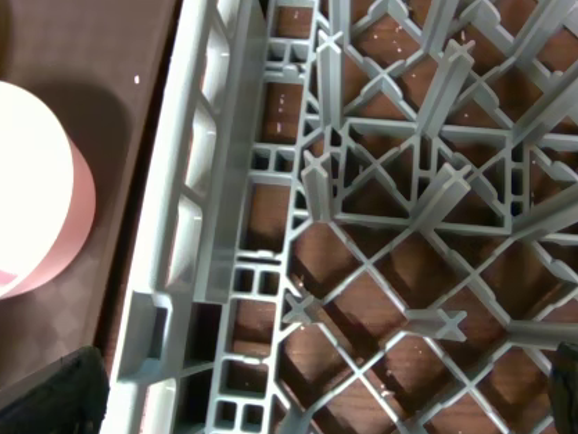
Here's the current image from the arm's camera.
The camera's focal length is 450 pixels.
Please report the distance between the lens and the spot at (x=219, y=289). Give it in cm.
22.1 centimeters.
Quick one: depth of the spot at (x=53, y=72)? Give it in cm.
29.7 centimeters.
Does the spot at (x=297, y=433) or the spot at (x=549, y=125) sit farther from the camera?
The spot at (x=549, y=125).
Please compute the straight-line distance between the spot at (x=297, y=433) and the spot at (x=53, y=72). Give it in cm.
26.3 centimeters.
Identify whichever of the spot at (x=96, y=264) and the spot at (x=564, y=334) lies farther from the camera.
The spot at (x=96, y=264).
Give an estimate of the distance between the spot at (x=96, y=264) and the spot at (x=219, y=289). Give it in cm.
9.0 centimeters.
